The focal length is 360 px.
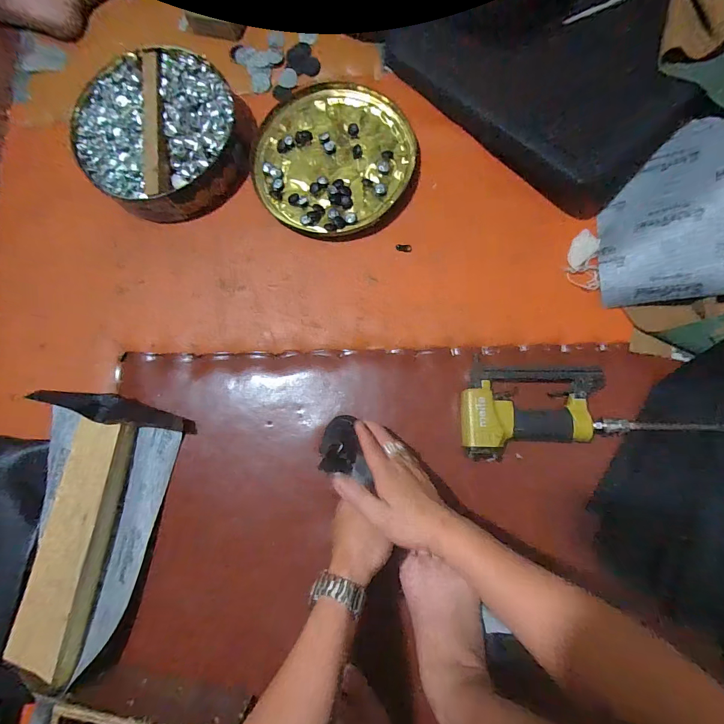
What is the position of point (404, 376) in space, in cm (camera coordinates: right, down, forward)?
(6.6, 2.2, 55.8)

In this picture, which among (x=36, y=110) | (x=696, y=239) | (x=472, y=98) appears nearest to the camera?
(x=696, y=239)

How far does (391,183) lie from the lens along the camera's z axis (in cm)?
57.4

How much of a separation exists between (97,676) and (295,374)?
0.46 metres

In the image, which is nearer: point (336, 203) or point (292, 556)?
point (292, 556)

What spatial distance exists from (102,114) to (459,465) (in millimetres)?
767

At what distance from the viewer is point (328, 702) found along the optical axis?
311mm

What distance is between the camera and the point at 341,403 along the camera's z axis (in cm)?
54.7

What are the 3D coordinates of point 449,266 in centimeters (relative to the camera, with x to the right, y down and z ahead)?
(13.7, -14.9, 57.1)

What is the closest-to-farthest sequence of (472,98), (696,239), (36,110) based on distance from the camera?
(696,239) < (472,98) < (36,110)

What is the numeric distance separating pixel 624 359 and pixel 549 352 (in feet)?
0.32

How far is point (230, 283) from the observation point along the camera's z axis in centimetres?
57.0

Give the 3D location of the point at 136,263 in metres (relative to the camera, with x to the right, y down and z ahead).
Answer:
(-0.376, -0.164, 0.607)

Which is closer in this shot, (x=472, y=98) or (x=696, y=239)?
(x=696, y=239)

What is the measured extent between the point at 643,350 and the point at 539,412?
0.573ft

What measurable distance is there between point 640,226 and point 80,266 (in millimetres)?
886

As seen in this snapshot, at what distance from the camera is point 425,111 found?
1.935 feet

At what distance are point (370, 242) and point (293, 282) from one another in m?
0.14

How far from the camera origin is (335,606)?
1.192 ft

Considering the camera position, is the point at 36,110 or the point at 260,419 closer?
the point at 260,419

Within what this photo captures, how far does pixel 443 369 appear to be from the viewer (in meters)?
0.56

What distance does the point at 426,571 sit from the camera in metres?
0.47

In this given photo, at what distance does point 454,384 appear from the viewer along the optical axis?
0.56 m
